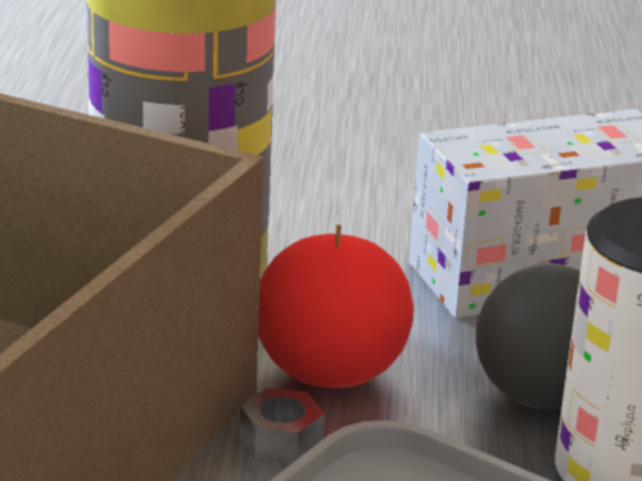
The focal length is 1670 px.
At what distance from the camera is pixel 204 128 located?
2.512 feet

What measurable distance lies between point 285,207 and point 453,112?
178 millimetres

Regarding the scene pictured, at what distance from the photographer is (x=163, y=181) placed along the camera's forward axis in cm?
73.4

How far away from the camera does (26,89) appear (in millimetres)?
1070

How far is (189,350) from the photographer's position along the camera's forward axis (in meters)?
0.691

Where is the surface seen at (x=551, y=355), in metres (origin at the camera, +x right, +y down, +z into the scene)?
(0.101, 0.051, 0.728)

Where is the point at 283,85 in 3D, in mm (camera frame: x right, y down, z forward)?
(-25, -102, 1094)

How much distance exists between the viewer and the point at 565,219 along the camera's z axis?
0.831 meters

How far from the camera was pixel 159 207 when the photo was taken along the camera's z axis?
29.18 inches

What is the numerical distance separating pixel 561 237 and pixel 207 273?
0.731ft

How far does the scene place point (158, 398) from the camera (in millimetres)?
675

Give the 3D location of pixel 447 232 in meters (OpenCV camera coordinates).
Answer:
(0.063, -0.004, 0.832)

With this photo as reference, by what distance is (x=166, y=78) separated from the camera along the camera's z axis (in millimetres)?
752

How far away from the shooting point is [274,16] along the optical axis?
0.776 metres
